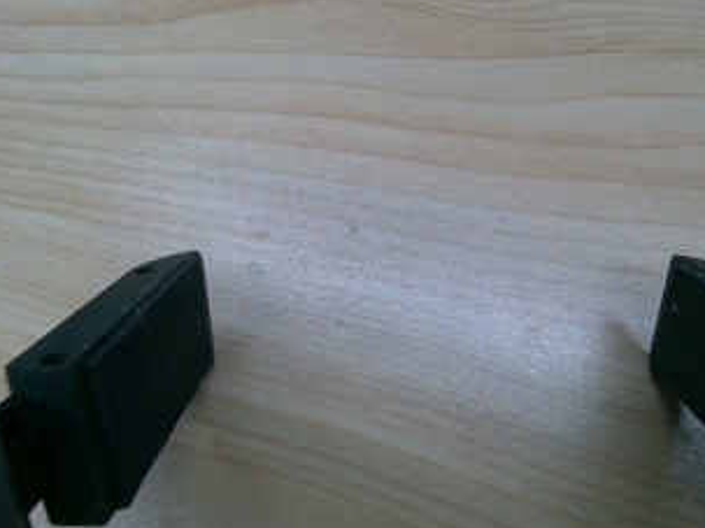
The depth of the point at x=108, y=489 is 2.5 in.
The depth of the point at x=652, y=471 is 3.5 in.
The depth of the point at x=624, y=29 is 5.3 in.
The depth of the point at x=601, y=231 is 4.3 in.
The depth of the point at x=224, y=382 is 3.9 in.
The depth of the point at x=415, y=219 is 4.4 in.
